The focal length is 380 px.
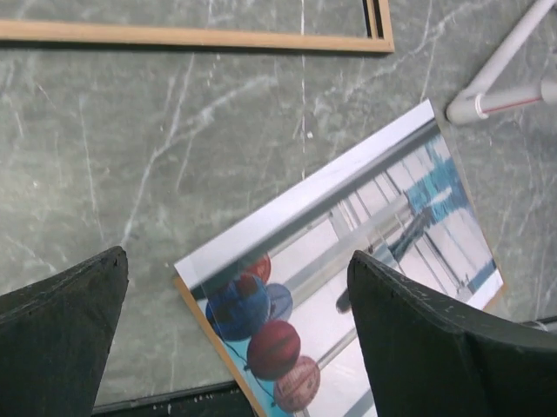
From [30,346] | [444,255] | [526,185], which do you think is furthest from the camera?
[526,185]

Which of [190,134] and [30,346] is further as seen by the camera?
[190,134]

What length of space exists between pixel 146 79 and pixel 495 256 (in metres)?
0.55

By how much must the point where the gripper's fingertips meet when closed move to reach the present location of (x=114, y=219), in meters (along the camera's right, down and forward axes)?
(-0.126, -0.009, 0.169)

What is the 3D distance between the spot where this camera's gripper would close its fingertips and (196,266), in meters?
0.21

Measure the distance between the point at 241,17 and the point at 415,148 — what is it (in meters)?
0.27

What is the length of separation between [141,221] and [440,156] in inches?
15.78

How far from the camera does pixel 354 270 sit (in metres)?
0.14

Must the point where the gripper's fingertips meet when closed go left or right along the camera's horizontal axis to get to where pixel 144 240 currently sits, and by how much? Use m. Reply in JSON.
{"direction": "left", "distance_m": 0.104}

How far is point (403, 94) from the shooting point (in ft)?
1.63

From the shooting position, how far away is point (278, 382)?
0.39m

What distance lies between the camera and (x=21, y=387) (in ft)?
0.25

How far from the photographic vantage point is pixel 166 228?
34.0cm

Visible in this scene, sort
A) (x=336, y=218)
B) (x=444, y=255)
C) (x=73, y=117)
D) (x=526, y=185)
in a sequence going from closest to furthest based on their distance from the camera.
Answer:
(x=73, y=117) < (x=336, y=218) < (x=444, y=255) < (x=526, y=185)

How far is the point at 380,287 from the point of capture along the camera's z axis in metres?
0.11

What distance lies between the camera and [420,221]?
0.50 metres

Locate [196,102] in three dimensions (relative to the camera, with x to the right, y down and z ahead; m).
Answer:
(-0.080, -0.102, 0.358)

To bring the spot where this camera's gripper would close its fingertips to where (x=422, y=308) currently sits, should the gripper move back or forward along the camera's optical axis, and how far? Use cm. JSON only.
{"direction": "back", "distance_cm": 5.9}

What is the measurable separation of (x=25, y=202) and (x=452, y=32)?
58.0cm

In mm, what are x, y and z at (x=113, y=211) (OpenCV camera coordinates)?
(-144, 3, 317)

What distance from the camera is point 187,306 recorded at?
347 millimetres

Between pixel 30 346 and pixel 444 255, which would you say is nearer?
pixel 30 346

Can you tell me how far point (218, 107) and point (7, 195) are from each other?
7.84 inches

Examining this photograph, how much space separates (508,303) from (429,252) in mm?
202

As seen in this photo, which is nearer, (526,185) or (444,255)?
(444,255)

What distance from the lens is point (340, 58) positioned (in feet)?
1.47

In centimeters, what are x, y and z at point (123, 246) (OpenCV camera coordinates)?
(-13.7, 3.3, 32.1)
